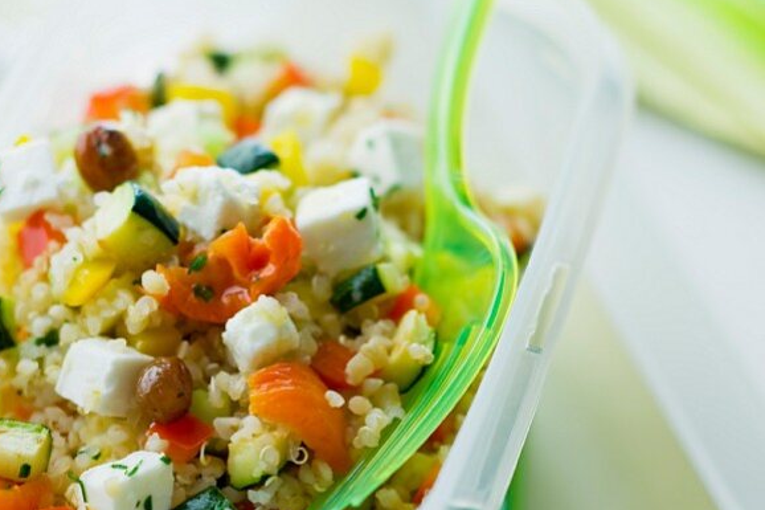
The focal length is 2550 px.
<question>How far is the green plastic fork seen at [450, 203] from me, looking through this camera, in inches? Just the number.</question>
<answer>18</answer>
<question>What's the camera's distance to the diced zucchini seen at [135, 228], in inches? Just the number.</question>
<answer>17</answer>
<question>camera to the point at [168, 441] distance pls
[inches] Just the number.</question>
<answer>16</answer>
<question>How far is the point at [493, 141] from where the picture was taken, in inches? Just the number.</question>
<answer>20</answer>
